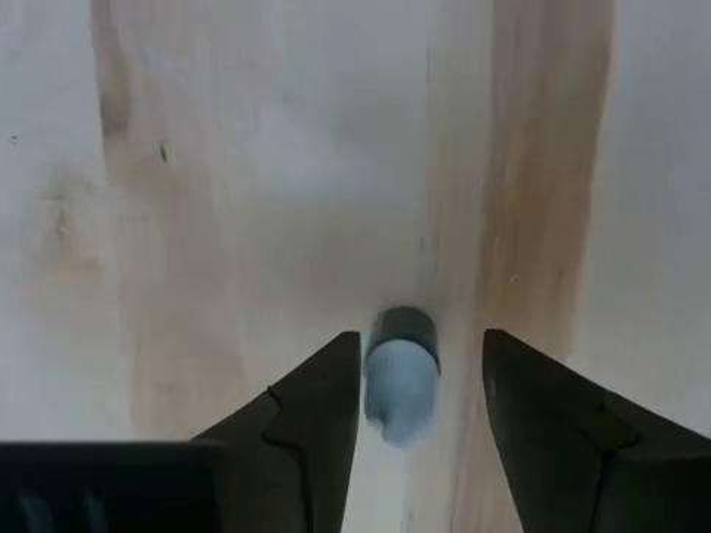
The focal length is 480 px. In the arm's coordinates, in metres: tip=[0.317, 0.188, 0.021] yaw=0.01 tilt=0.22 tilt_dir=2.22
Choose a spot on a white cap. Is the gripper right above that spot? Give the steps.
White cap: pixel (402, 388)
Spot straight below the gripper: (425, 354)
Offset right in the picture ~ -0.005 m
Offset up in the picture ~ -0.005 m
Picture right, in the arm's axes = (cos(yaw), sin(yaw)) = (cos(0.01), sin(0.01)) = (1.000, 0.010)
Picture up, in the arm's axes = (-sin(yaw), cos(yaw)) = (-0.010, 1.000)
Move = offset right * picture right + offset up * picture up = -0.005 * (1.000, 0.010) + (-0.005) * (-0.010, 1.000) = (-0.005, -0.005) m
Goal = tip + move = (0.317, 0.188) + (-0.005, -0.005) = (0.312, 0.183) m
Distance to move = sqrt((-0.005)**2 + (-0.005)**2) = 0.007 m
Lined up (within 0.02 m)? 0.007 < 0.02, so yes
